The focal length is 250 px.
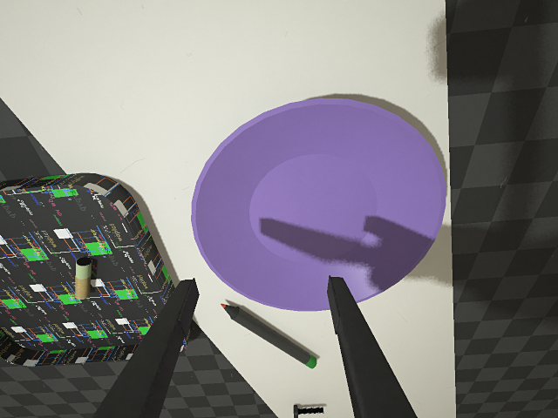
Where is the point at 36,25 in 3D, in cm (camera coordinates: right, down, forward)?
(-12.9, -9.8, 13.6)

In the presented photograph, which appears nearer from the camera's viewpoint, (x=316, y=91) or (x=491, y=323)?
(x=316, y=91)

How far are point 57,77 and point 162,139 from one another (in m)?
0.06

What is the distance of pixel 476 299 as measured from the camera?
0.25 m

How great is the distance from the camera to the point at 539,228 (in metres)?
0.21

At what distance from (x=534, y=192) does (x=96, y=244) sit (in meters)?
0.34

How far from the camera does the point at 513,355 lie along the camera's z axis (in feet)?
1.01

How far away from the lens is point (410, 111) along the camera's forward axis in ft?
0.53

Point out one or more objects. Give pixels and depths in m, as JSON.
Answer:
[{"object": "plate", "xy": [317, 203], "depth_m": 0.189}, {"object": "marker", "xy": [269, 335], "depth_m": 0.261}, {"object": "tray", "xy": [48, 272], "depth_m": 0.223}, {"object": "battery", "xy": [83, 278], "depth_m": 0.214}, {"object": "bolt", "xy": [306, 410], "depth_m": 0.356}]

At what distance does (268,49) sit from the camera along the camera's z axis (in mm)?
142

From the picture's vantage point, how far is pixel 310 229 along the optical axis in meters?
0.20

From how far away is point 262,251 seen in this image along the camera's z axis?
0.21 metres

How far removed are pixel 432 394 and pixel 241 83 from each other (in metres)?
0.46

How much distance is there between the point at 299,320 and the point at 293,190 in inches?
6.12

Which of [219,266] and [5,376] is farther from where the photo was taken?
[5,376]

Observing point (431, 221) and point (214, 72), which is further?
point (431, 221)

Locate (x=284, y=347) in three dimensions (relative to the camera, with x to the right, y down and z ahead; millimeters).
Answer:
(6, 146, 270)

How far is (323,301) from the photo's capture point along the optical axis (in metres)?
0.22
